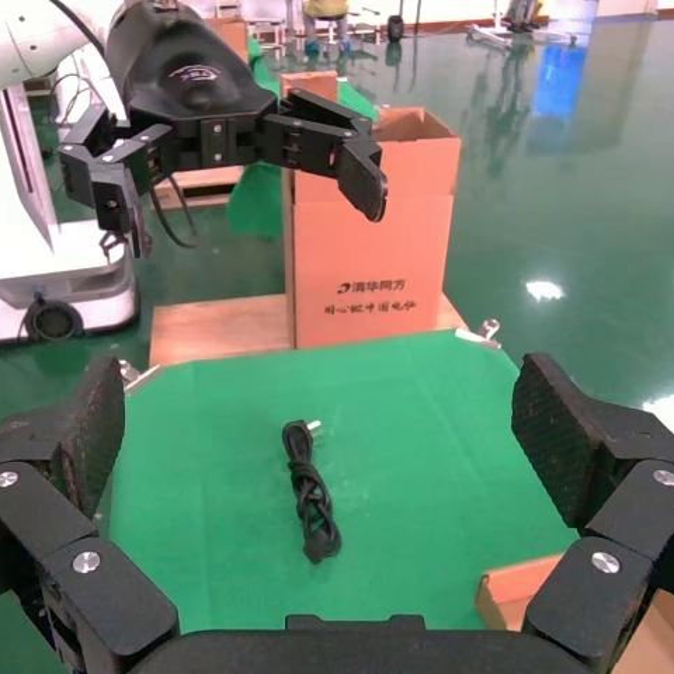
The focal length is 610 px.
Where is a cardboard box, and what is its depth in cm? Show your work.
Location: (364, 266)
Edges: (286, 229), (450, 226)
Size in pixels = √((450 - 286)² + (229 - 226)²) = 164 px
Real size ≈ 42.4 cm
Depth = focal length · real size / size in pixels = 610 · 42.4 / 164 = 157.7 cm
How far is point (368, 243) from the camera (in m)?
1.55
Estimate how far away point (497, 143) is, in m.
3.62
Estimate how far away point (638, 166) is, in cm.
326.9
